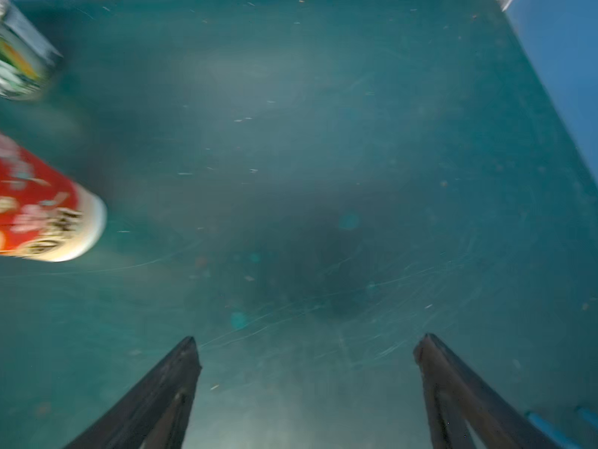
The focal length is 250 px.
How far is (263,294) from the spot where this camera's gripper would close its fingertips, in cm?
11.7

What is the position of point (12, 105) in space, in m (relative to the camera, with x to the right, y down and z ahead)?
(-0.307, -0.118, 0.268)

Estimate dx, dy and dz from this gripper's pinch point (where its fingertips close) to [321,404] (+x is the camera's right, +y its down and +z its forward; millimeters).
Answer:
(14, 74, 90)

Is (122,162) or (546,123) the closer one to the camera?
(122,162)

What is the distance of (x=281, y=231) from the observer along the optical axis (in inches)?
8.93

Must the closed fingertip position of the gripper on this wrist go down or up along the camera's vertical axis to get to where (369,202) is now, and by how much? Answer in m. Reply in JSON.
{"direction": "up", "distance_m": 0.067}

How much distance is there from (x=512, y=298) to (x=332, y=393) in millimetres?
168

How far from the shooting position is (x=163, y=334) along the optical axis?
0.655 ft

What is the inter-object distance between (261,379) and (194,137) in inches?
8.56

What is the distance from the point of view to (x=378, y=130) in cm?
26.5

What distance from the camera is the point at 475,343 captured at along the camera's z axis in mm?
201

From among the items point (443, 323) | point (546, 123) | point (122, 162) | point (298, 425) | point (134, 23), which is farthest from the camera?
point (134, 23)

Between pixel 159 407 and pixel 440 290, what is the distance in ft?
0.696

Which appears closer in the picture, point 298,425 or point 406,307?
point 298,425

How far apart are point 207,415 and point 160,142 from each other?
9.06 inches

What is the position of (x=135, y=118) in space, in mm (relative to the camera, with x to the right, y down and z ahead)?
(-174, -106, 267)

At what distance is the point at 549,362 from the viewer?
0.648 feet

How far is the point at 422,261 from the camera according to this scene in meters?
0.221

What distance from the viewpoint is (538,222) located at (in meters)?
0.237

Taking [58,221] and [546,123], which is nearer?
[58,221]

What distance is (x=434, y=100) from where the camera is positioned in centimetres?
28.2

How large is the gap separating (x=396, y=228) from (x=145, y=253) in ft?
0.734

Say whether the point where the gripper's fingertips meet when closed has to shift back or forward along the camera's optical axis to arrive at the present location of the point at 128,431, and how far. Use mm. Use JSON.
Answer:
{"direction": "back", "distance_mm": 33}

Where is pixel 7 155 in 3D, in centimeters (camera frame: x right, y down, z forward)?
(-17.6, -3.9, 15.3)

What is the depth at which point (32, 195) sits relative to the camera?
6.61 inches

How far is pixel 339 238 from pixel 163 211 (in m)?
0.162

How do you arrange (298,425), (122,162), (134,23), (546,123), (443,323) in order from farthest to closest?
1. (134,23)
2. (546,123)
3. (122,162)
4. (443,323)
5. (298,425)
